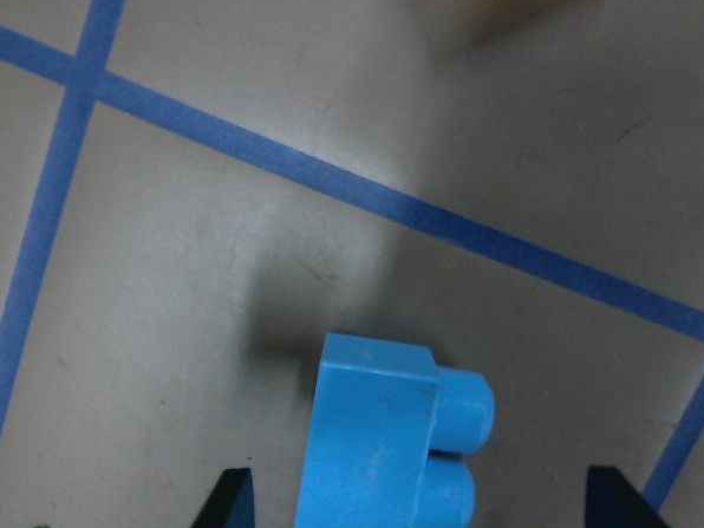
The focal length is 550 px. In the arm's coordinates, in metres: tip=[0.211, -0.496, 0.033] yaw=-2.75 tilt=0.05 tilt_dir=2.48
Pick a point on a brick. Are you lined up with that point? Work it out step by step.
Brick: pixel (378, 455)
Where the gripper would land: (420, 459)
Gap right in the image ~ -0.012 m
Gap up in the image ~ 0.002 m
Image right, in the arm's axes = (cos(yaw), sin(yaw)) = (cos(-2.75), sin(-2.75)) = (-0.924, -0.382)
Image up, in the arm's axes = (-sin(yaw), cos(yaw)) = (0.382, -0.924)
Move = gap right * image right + gap up * image up = -0.012 * (-0.924, -0.382) + 0.002 * (0.382, -0.924) = (0.012, 0.003) m
Target = tip + move = (0.211, -0.496) + (0.012, 0.003) = (0.223, -0.493) m
Distance to move = sqrt(0.012**2 + 0.003**2) = 0.012 m
Lined up (within 0.02 m)? 0.012 < 0.02, so yes
